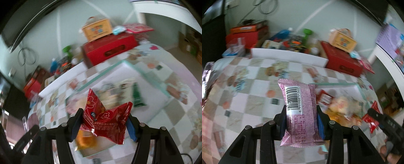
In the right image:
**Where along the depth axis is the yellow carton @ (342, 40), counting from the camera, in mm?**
514 mm

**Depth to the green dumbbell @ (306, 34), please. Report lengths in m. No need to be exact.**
0.53 m

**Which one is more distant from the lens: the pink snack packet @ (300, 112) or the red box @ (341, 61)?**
the red box

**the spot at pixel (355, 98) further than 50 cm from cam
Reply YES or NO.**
NO

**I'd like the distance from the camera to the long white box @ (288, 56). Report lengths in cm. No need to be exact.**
39 cm

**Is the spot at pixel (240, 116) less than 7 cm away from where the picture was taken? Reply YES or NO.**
NO

